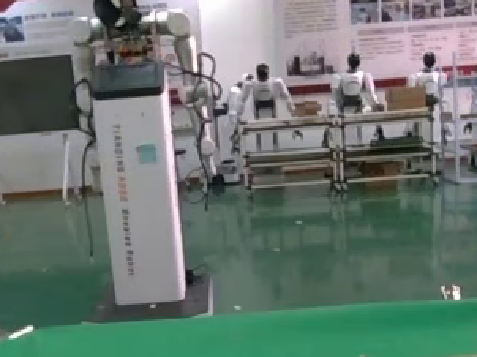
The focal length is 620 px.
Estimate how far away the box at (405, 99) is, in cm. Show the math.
True size ≈ 37.0 cm
Edges: (386, 99), (425, 99)
Size in pixels = 425 − 386 = 39 px
Distance from the camera = focal length × true size ÷ size in pixels = 620 × 37.0 ÷ 39 = 588.2 cm
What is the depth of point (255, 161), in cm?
591.8
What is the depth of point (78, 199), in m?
6.383
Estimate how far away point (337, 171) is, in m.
5.874
